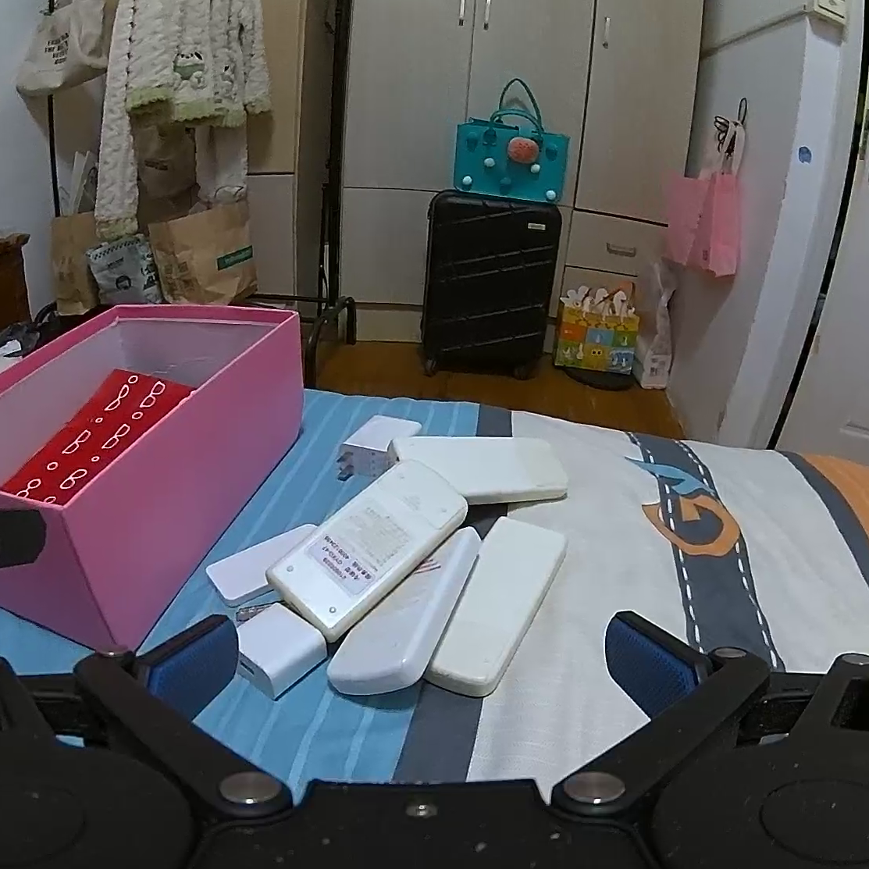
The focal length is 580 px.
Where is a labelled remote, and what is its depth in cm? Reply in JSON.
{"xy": [371, 546], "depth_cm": 32.9}
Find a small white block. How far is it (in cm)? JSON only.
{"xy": [279, 646], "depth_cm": 29.0}
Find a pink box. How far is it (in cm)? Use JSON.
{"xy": [176, 495], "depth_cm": 32.9}
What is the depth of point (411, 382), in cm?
163.4
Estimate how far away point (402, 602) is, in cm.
30.4
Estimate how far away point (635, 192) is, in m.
1.545
